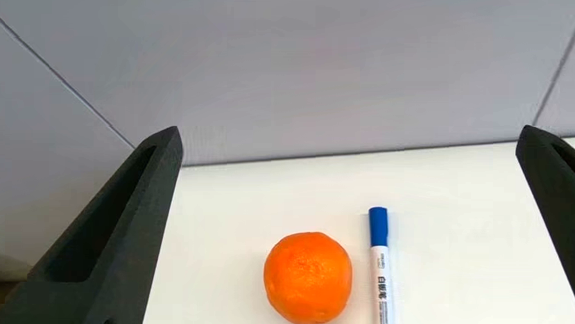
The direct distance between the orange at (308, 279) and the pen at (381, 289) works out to 0.077 metres.
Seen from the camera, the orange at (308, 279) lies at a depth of 0.352 metres.
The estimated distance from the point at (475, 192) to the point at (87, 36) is 0.362 metres.
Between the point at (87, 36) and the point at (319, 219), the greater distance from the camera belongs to the point at (319, 219).
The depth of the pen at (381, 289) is 0.387 metres.
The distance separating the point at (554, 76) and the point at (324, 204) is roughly 0.239 metres.
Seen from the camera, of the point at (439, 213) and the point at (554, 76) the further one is the point at (439, 213).
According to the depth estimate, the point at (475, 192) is 0.426 metres from the camera.
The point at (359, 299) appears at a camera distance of 0.403 metres.
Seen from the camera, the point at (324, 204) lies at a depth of 0.457 metres.
